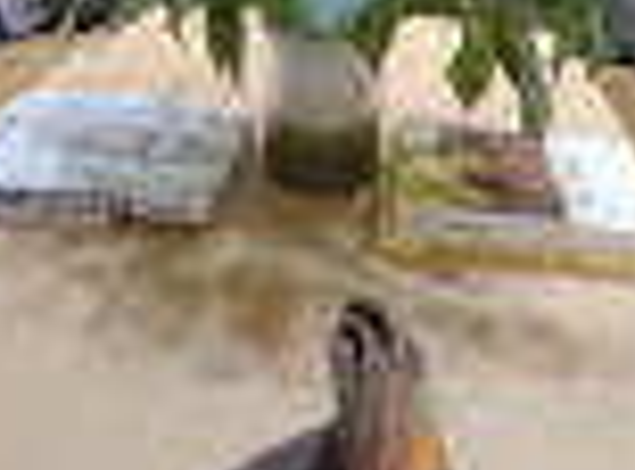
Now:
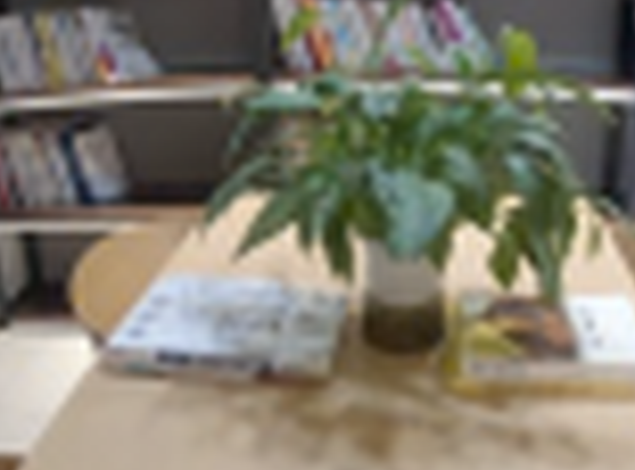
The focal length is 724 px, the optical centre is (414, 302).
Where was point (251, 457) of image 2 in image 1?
[84, 337]
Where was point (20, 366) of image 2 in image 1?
out of view
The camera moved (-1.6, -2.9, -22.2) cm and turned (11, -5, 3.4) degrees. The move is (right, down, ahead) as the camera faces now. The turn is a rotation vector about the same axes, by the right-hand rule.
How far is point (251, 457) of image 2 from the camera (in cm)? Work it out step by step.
Match in image 1: (84, 337)
Lens distortion: too large to triangulate
Depth by eye ≈ 64.9 cm
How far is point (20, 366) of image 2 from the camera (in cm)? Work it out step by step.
Match in image 1: out of view, so can't triangulate
Depth by eye ≈ 215.6 cm
